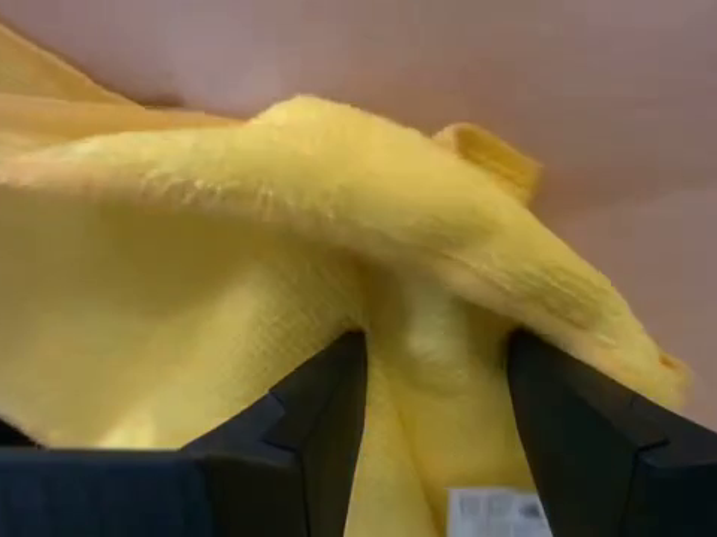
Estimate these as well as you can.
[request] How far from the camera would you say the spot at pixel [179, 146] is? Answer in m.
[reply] 0.088 meters
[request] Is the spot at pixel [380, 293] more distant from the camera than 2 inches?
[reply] Yes
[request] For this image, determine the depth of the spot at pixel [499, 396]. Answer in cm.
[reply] 10.1 centimeters
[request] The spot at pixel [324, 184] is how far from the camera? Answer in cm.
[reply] 8.4 centimeters
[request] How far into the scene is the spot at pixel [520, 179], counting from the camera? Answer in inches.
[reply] 3.8 inches
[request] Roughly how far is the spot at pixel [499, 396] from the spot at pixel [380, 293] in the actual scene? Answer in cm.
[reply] 3.4 centimeters
